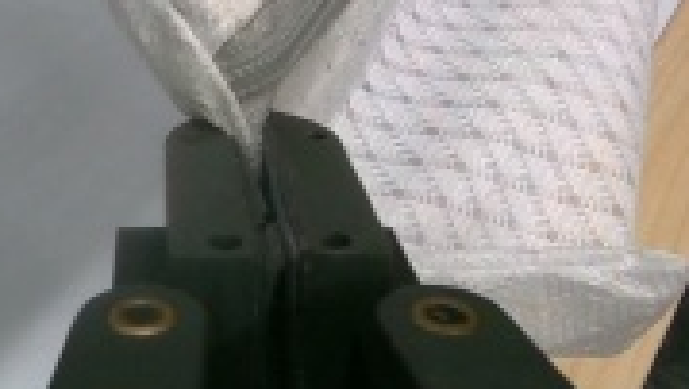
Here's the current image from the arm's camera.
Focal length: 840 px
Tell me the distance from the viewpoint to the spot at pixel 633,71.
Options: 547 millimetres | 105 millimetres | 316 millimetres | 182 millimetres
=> 182 millimetres
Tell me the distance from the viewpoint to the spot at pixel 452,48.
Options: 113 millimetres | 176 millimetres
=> 176 millimetres
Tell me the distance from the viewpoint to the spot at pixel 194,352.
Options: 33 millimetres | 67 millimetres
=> 67 millimetres
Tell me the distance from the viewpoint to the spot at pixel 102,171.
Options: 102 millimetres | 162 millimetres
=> 162 millimetres
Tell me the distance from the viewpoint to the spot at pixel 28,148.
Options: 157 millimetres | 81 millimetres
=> 157 millimetres
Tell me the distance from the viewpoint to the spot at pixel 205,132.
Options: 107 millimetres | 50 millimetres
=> 107 millimetres
